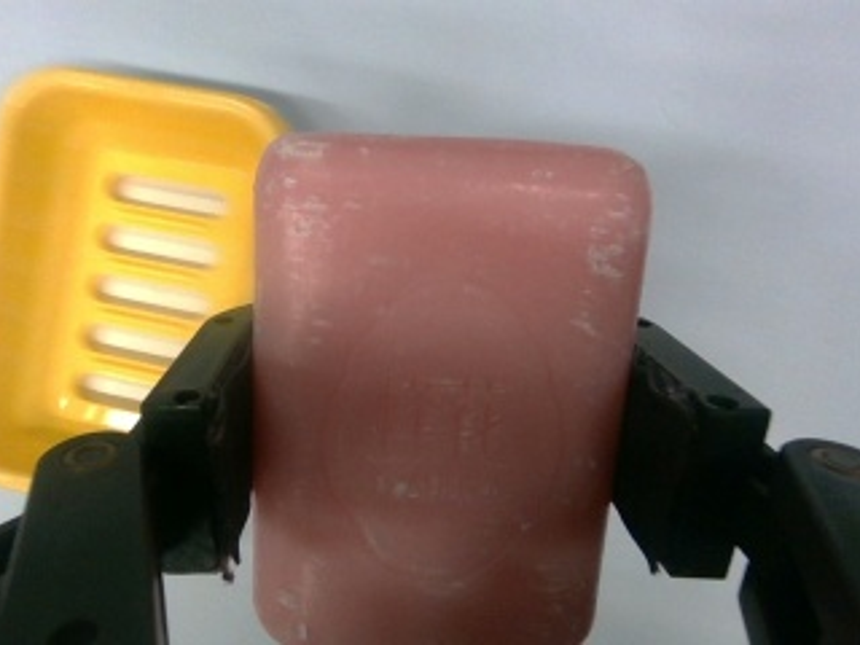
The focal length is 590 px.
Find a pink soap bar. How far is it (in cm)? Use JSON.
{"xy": [450, 253], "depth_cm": 6.5}
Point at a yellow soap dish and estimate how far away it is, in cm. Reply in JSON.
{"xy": [114, 251], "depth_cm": 19.8}
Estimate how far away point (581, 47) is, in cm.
19.6
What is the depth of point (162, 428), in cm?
6.5
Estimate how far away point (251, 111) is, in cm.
16.8
